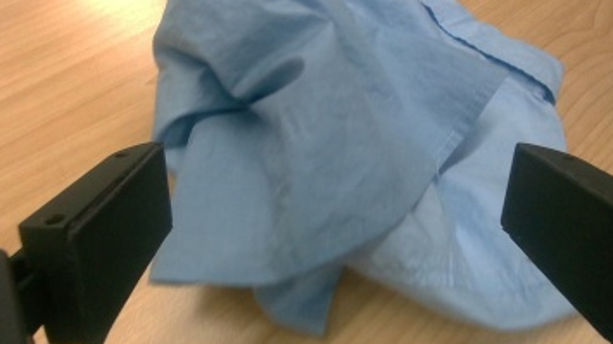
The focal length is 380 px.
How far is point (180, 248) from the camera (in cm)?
14.6
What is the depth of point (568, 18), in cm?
29.6
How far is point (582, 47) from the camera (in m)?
0.279
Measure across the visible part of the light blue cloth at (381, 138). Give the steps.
Physical span ≈ 23.4 cm
Endpoints: (155, 137), (561, 140)
Span in the image = √((561 − 155)² + (140 − 137)²) = 406 px
